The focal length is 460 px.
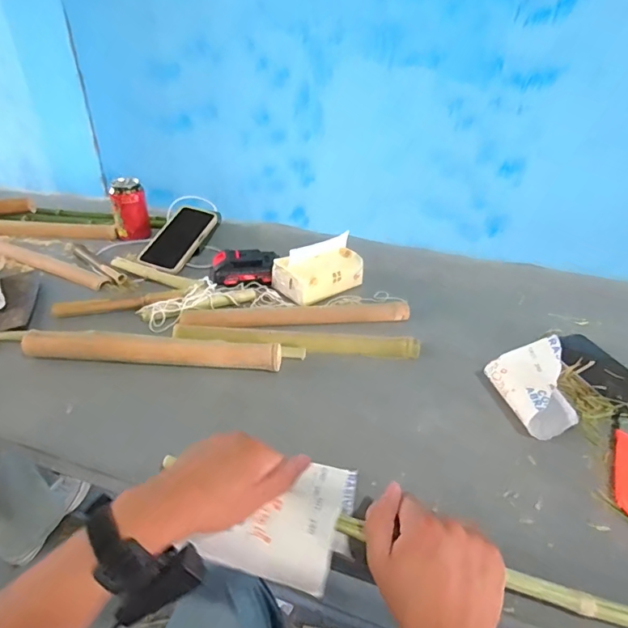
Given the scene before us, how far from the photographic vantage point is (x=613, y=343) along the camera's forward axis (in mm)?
664

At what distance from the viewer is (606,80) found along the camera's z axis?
3.456 ft

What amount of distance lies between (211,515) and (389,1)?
1.21m

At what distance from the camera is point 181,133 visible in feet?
4.98

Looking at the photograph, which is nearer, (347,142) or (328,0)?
(328,0)

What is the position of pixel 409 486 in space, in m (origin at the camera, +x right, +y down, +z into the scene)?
(0.096, 0.174, 0.460)

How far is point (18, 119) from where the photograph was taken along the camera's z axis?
1482 mm

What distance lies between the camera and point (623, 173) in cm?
113.7

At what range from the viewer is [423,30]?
1.11m

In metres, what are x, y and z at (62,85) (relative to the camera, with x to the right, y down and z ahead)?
(-0.805, -0.733, 1.466)

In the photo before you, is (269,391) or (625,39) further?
(625,39)

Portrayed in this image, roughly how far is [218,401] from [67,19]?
141.3 centimetres

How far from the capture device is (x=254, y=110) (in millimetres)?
1383

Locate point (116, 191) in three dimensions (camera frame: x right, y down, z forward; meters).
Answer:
(-0.376, -0.234, 0.873)

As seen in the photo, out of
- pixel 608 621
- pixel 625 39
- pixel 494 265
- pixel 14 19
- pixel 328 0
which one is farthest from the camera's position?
pixel 14 19

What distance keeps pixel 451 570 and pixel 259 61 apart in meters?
1.35

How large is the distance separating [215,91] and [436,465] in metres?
1.31

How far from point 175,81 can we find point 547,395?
1.40 m

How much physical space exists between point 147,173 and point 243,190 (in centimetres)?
36.7

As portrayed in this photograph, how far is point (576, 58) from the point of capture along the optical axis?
3.438ft

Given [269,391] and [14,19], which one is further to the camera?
[14,19]

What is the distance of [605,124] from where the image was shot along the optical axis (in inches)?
43.34

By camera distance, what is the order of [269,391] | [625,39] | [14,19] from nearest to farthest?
[269,391], [625,39], [14,19]
